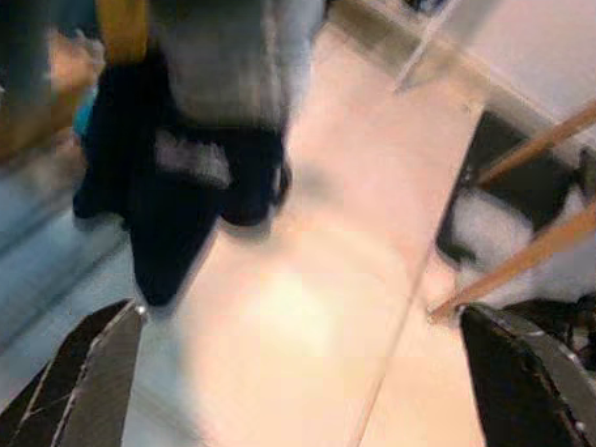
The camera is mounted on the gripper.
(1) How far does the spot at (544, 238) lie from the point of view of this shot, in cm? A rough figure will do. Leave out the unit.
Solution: 99
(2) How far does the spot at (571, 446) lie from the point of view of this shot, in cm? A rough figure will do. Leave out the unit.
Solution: 7
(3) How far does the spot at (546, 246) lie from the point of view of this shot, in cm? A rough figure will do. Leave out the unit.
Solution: 99
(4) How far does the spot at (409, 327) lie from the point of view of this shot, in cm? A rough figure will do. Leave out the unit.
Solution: 111
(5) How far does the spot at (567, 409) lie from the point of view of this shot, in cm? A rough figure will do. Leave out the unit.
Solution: 8
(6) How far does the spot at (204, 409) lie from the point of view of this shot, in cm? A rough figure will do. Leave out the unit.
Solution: 83
